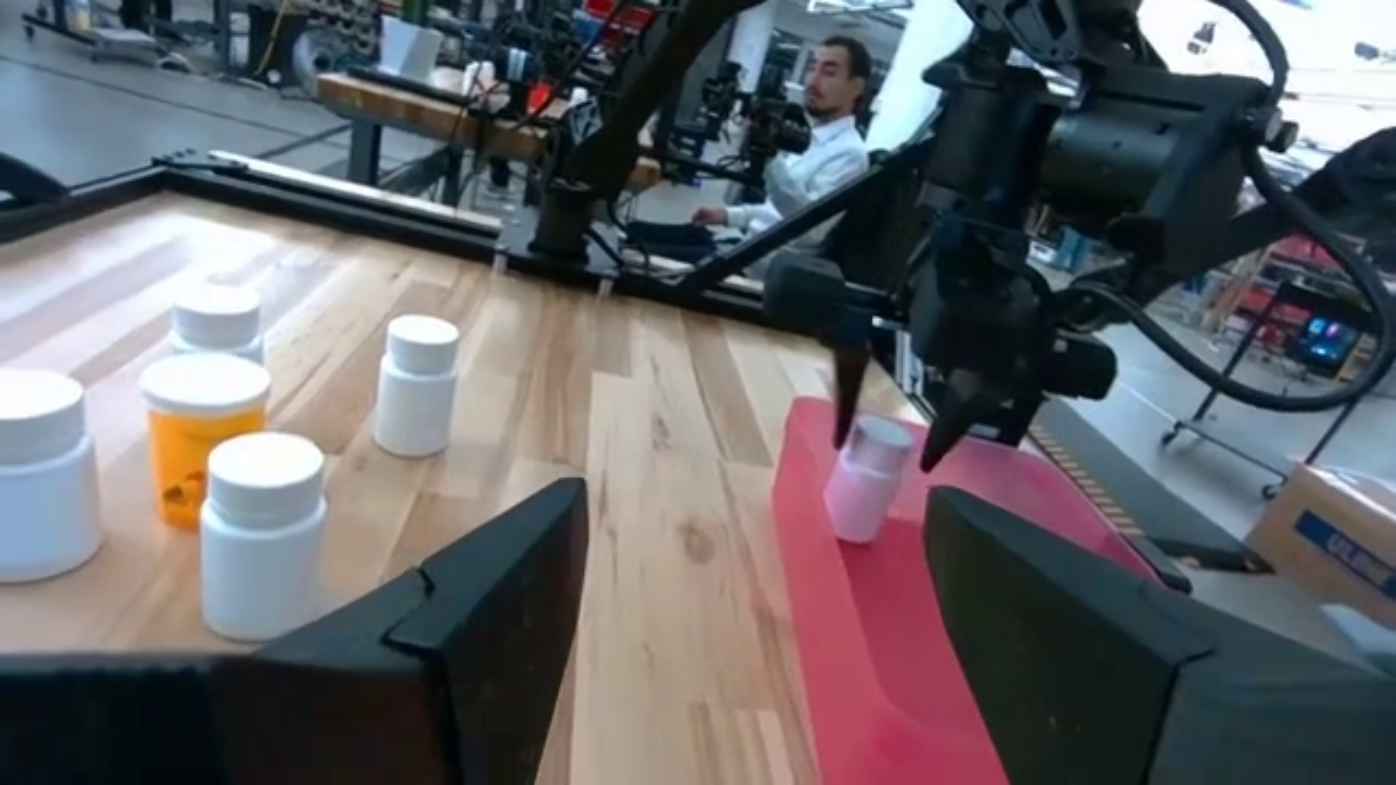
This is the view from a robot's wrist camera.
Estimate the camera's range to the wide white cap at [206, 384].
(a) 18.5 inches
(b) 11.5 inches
(b) 11.5 inches

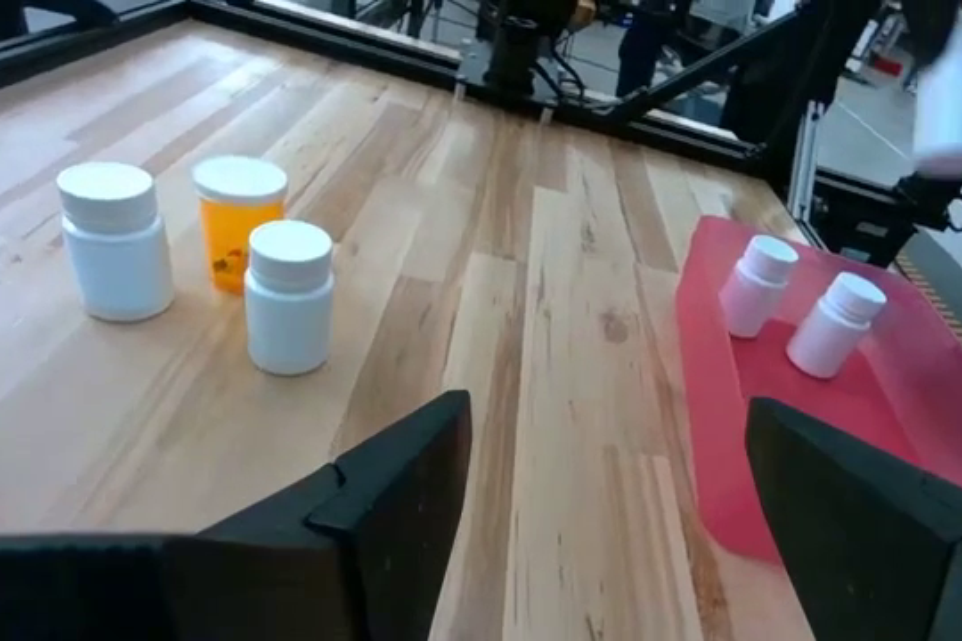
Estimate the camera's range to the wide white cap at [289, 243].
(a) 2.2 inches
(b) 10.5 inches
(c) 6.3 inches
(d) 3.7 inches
(b) 10.5 inches

